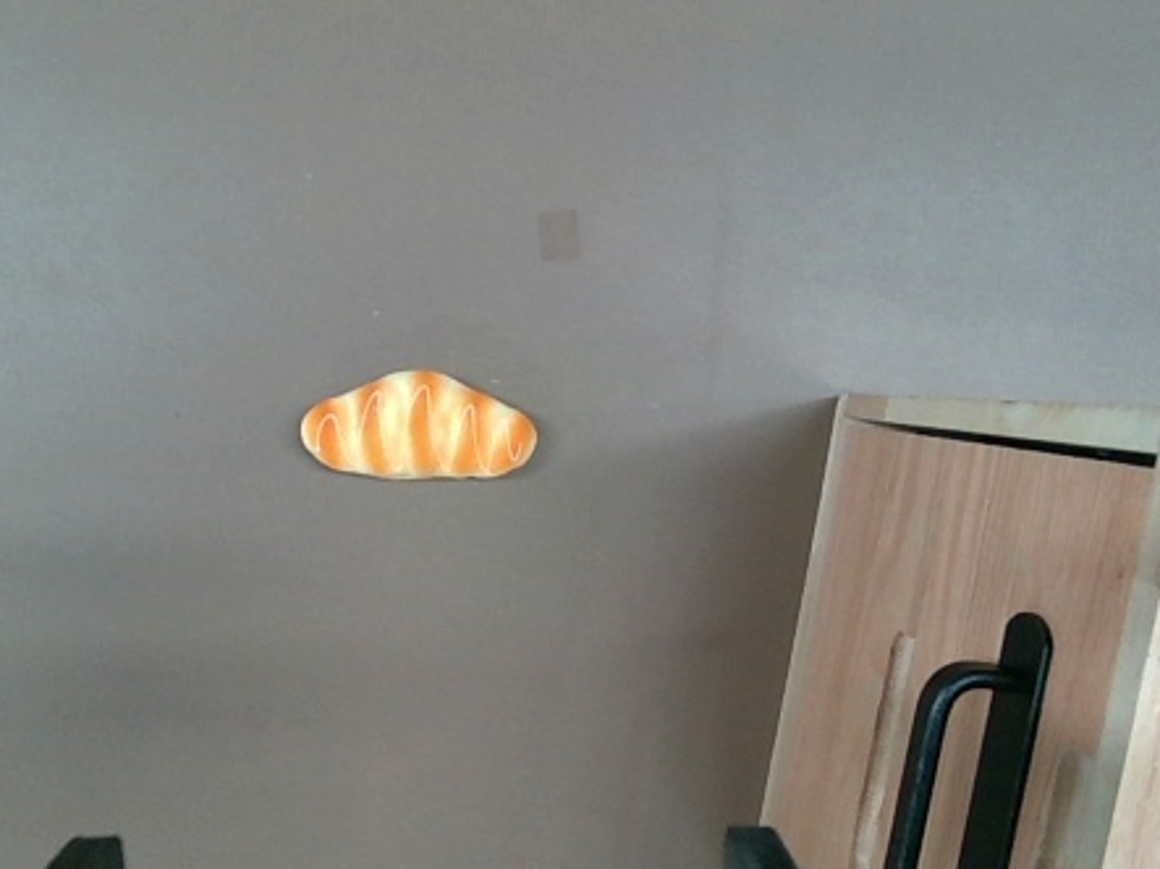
(1) From the camera's view, the roll is not on which side of the black handle: left or right?
Solution: Right
(2) Would the black handle need a longer hook than the roll to pull it in to the camera?
Solution: No
(3) If the photo were rotated 180 degrees, which side of the black handle would the roll be on, left or right?
Solution: Right
